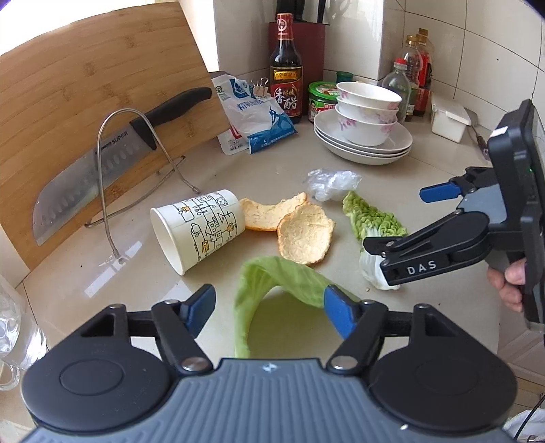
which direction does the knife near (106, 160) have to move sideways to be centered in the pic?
right

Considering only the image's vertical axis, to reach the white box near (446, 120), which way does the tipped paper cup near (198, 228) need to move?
up

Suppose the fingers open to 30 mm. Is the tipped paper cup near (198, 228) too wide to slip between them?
yes

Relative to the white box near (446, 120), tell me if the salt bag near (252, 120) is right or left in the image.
left

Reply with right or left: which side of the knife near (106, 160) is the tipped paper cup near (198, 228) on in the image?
right

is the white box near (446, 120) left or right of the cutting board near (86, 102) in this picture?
right

